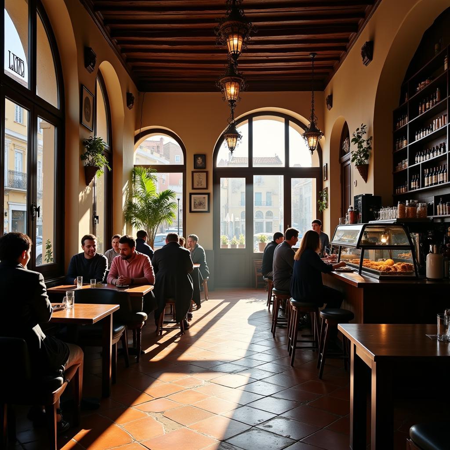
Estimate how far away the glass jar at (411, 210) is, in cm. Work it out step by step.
Edge pixels: (411, 201), (411, 218)
True size ≈ 19.0 cm
Apparent size = 218 - 201 = 17 px
Focal length ≈ 430 px
Distance = focal length × true size / apparent size = 430 × 19.0 / 17 = 480.6 cm
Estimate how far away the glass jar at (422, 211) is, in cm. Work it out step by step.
Edge pixels: (422, 202), (422, 218)
True size ≈ 17.0 cm
Apparent size = 218 - 202 = 16 px
Distance = focal length × true size / apparent size = 430 × 17.0 / 16 = 456.9 cm
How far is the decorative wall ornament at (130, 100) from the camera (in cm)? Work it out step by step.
Edge pixels: (130, 92), (130, 109)
True size ≈ 34.6 cm
Apparent size = 109 - 92 = 17 px
Distance = focal length × true size / apparent size = 430 × 34.6 / 17 = 875.2 cm
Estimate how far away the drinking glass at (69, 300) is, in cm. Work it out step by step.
Edge pixels: (68, 290), (68, 309)
True size ≈ 14.7 cm
Apparent size = 309 - 290 = 19 px
Distance = focal length × true size / apparent size = 430 × 14.7 / 19 = 332.7 cm
